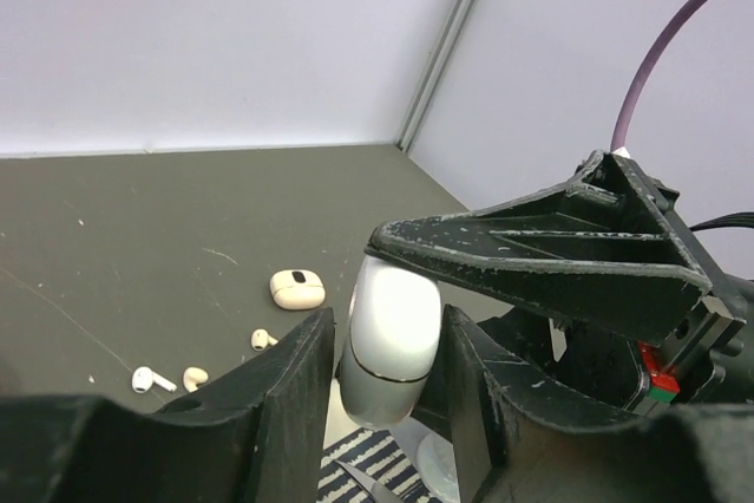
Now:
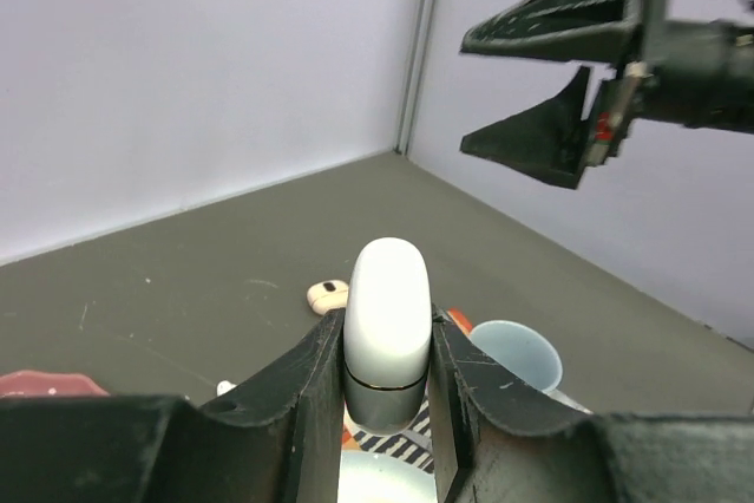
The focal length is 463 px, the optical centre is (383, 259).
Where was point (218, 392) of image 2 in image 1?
[136, 380]
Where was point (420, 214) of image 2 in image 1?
[412, 218]
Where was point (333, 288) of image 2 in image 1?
[302, 279]
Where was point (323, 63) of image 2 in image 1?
[343, 29]
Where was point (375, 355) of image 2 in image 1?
moved
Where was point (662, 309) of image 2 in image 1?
hidden
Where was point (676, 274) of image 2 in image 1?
hidden
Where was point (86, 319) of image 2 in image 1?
out of view
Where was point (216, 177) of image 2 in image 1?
[194, 125]
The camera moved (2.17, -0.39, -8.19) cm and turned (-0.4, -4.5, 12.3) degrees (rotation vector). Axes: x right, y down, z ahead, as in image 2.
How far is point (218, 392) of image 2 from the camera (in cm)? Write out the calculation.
Same point in image 1: (136, 380)
Lens distortion: small
Without the rotation = (136, 380) rotated by (0.4, 4.5, -12.3) degrees = (211, 417)
Parallax in y = 417 - 392 = 25 px
Pixels from centre = 417 - 259 = 158 px
Depth = (focal length * move down - pixels from centre * move ahead) / parallax = (463 * (-0.39) - 158 * (-8.19)) / 25 = (-180.57 - (-1294.02)) / 25 = 1113.45 / 25 = 44.5 cm
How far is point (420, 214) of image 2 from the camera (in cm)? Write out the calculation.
Same point in image 1: (412, 218)
Lens distortion: small
Without the rotation = (412, 218) rotated by (0.4, 4.5, -12.3) degrees = (439, 205)
Parallax in x = 439 - 420 = 19 px
Pixels from centre = 439 - 383 = 56 px
Depth = (focal length * move right - pixels from centre * move ahead) / parallax = (463 * 2.17 - 56 * (-8.19)) / 19 = (1004.71 - (-458.64)) / 19 = 1463.35 / 19 = 77.0 cm
